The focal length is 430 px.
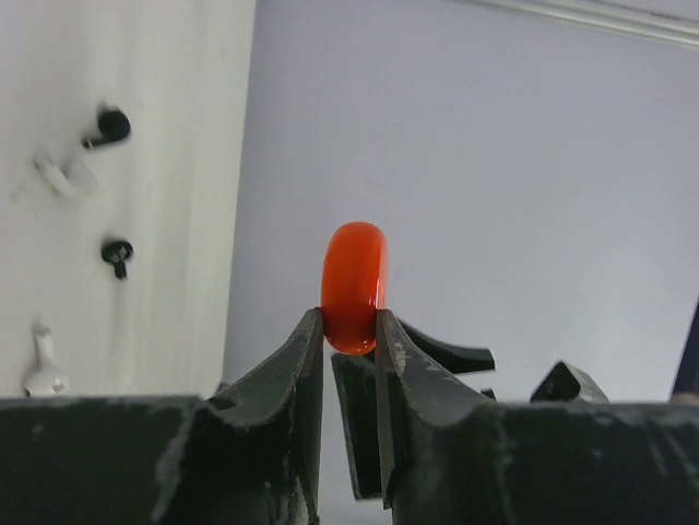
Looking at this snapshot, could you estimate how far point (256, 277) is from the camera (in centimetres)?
74.6

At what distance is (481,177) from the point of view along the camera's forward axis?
2.485 ft

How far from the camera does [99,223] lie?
0.755 feet

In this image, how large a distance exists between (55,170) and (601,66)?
858 mm

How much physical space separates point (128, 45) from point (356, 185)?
517 millimetres

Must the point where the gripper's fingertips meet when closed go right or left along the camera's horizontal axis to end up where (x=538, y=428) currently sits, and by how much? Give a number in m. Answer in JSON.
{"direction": "right", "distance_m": 0.017}

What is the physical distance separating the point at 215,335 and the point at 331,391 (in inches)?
10.04

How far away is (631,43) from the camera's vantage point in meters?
0.746

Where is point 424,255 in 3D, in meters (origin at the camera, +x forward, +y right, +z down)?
(0.770, 0.123, -0.011)

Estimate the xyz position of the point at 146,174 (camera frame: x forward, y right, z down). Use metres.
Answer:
(0.290, -0.143, -0.060)

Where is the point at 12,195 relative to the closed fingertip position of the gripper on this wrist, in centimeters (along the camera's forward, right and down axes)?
(1.0, -12.8, -4.4)

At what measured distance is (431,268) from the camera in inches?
30.54

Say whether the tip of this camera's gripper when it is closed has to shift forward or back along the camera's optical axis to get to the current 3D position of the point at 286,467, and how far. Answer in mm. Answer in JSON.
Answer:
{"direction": "back", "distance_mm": 98}

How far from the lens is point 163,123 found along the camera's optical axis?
0.307m

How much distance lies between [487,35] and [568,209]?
340 mm

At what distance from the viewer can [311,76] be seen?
2.303 feet

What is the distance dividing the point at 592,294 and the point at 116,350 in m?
0.819

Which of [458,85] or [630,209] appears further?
[630,209]

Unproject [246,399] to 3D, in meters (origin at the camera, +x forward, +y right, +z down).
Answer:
(0.075, -0.019, 0.024)

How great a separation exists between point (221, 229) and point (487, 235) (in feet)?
1.536

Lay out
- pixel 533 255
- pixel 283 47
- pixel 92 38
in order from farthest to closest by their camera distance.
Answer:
pixel 533 255 → pixel 283 47 → pixel 92 38

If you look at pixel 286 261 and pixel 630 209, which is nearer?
pixel 286 261

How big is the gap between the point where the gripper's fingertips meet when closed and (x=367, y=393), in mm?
97

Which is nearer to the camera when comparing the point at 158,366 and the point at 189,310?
the point at 158,366

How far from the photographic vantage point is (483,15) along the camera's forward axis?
0.713m

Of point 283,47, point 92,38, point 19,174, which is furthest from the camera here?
point 283,47

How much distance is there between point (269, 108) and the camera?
27.67 inches
